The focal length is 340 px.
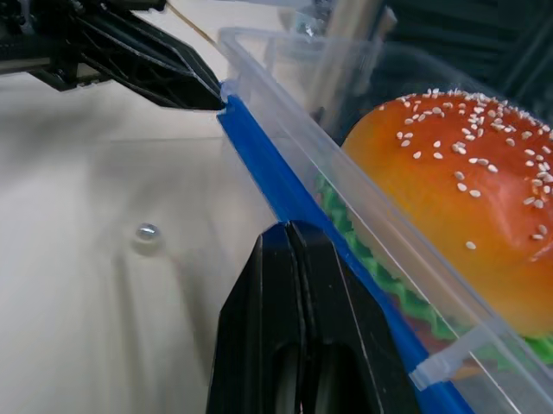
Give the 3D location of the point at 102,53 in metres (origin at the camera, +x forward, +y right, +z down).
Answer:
(0.147, -0.074, -0.066)

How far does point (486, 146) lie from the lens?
111mm

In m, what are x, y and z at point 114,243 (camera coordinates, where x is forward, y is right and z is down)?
(0.180, -0.084, 0.020)

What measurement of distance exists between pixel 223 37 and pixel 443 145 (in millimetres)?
97

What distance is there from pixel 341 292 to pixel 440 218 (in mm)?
53

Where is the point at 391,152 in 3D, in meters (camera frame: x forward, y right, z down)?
(0.117, 0.041, -0.018)

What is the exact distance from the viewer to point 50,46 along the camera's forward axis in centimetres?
14.5

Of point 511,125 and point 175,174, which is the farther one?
point 175,174

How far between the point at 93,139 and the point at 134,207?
0.245 ft

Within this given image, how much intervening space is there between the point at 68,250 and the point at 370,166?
0.152 m

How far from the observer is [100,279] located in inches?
6.47

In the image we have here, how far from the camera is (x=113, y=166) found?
0.726 ft

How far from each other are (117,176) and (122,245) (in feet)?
0.186

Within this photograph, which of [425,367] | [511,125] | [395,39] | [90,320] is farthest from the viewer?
[395,39]

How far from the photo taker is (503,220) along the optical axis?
0.094 metres

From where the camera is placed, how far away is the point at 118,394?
0.431 ft

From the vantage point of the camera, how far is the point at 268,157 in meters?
0.134

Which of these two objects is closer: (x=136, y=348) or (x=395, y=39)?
(x=136, y=348)

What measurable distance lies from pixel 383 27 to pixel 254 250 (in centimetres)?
19.1

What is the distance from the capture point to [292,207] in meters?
0.118

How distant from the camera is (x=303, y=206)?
115 mm

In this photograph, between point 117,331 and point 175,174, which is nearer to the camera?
point 117,331

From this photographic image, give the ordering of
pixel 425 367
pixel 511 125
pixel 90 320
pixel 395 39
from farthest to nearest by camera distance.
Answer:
pixel 395 39
pixel 90 320
pixel 511 125
pixel 425 367
